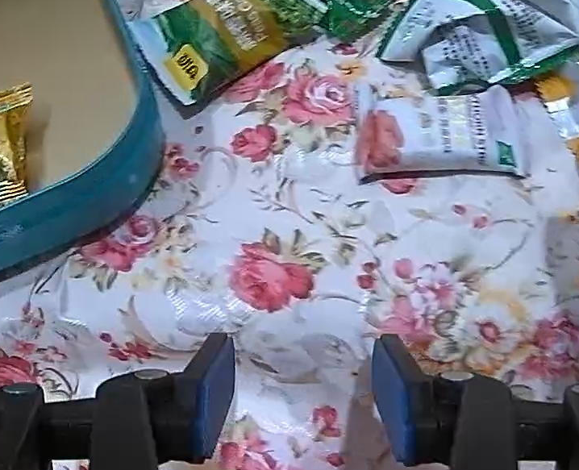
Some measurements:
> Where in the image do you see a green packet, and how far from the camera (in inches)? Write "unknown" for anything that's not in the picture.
x=220, y=38, 8.8 inches
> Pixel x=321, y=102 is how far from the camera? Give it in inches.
8.9 inches
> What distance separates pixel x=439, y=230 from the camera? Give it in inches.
7.6 inches
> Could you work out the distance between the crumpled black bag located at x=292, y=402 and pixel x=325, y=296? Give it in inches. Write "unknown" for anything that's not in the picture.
unknown
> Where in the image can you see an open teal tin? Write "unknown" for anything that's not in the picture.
x=131, y=167
